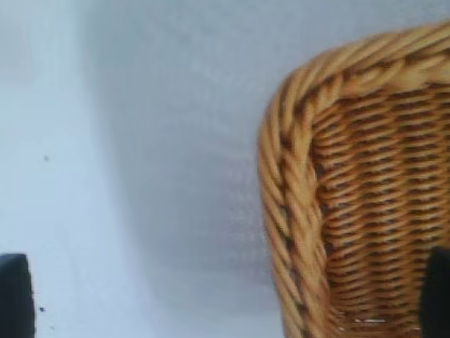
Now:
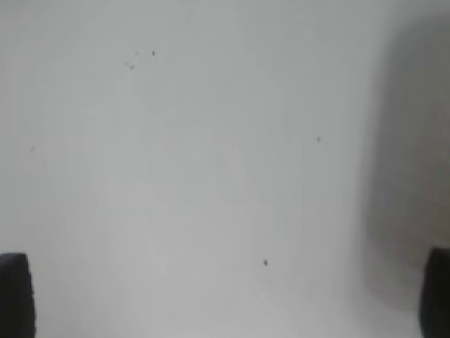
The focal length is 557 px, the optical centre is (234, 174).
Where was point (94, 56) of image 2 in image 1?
out of view
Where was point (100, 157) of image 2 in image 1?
out of view
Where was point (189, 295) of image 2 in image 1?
out of view
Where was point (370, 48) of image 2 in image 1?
[77, 58]
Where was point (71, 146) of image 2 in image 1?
out of view
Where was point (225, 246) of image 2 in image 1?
out of view
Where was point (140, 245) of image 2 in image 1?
out of view
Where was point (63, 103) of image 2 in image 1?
out of view
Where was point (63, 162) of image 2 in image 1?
out of view
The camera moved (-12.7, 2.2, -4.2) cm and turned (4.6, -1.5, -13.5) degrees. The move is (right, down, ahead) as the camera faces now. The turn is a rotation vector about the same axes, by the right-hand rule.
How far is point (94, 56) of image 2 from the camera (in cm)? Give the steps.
Same point in image 1: out of view, so can't triangulate
Depth by eye ≈ 29.9 cm
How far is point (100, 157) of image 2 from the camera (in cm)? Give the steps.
Same point in image 1: out of view, so can't triangulate
Depth by eye ≈ 31.1 cm
